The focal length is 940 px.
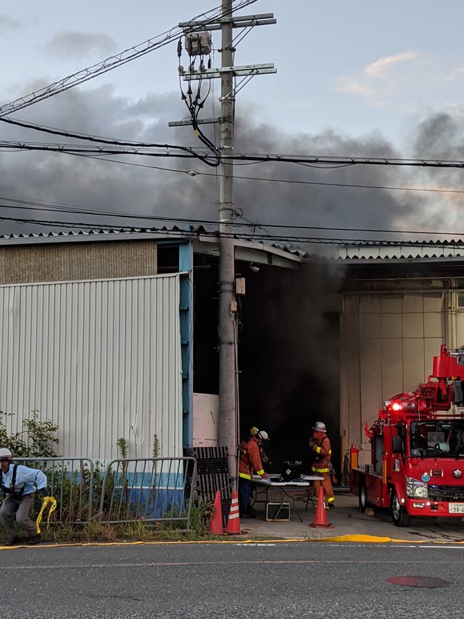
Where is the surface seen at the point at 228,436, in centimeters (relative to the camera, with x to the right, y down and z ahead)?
(-8, 243, 1784)

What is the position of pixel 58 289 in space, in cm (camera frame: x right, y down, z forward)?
(-362, -41, 1939)

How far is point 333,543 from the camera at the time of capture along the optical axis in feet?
49.6

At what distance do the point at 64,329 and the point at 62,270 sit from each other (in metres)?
1.26

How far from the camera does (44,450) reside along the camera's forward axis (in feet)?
59.8

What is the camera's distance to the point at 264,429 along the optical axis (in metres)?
26.6

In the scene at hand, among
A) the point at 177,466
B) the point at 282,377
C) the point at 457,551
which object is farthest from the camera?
the point at 282,377

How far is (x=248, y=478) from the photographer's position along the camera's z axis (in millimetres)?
18865

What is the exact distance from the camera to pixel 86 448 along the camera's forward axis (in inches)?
733

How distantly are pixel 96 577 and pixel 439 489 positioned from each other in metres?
8.11

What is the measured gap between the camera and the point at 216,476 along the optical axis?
17.6 metres

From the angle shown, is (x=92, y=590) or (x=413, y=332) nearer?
(x=92, y=590)

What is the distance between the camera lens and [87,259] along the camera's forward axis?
763 inches

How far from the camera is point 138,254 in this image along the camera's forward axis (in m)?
19.2

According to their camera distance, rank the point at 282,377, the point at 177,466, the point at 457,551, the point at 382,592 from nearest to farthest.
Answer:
the point at 382,592 < the point at 457,551 < the point at 177,466 < the point at 282,377

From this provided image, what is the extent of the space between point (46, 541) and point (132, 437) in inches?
156

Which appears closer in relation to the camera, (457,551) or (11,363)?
(457,551)

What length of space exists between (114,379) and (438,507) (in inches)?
265

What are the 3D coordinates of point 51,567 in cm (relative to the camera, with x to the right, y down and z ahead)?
(-227, 325, 1162)

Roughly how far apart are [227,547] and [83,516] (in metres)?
2.93

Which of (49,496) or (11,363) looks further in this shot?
(11,363)

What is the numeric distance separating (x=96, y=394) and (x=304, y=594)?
1006cm

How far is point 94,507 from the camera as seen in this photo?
15978 millimetres
